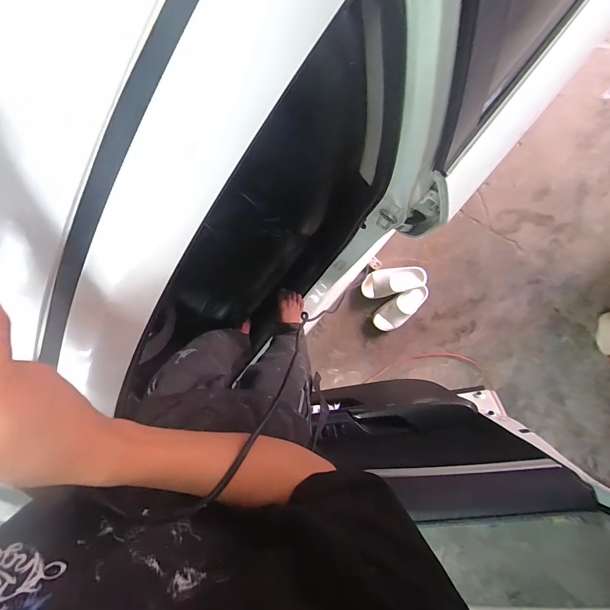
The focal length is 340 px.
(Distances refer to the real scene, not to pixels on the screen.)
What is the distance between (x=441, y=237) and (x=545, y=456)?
0.848 m

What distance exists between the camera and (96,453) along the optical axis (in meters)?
0.265

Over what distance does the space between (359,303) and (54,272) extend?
4.105 feet

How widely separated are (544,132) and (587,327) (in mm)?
807

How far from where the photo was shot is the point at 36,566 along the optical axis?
0.276 meters

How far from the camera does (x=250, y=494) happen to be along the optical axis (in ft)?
1.066

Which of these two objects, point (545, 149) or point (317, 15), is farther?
point (545, 149)

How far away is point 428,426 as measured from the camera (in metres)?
1.361

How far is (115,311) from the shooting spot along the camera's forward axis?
1.113ft

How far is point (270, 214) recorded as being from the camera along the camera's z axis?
1.055 metres

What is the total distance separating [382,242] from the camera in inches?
49.40

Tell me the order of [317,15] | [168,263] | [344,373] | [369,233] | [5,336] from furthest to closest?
[344,373]
[369,233]
[168,263]
[317,15]
[5,336]

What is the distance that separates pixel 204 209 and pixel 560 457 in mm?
969

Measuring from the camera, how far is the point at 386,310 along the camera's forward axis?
1448mm

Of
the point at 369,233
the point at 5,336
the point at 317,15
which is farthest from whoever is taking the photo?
the point at 369,233

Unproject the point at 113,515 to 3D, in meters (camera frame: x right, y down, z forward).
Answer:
(-0.181, 0.199, 0.326)

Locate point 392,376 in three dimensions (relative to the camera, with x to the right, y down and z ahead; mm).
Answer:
(398, 324, 1568)

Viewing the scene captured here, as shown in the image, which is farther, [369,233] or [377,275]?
[377,275]

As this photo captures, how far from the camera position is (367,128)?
1.734 ft

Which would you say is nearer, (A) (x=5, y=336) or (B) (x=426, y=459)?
(A) (x=5, y=336)

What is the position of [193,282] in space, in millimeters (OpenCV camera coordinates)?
(-376, -78, 1162)

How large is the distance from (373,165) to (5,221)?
0.498 meters

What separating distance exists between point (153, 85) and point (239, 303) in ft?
3.012
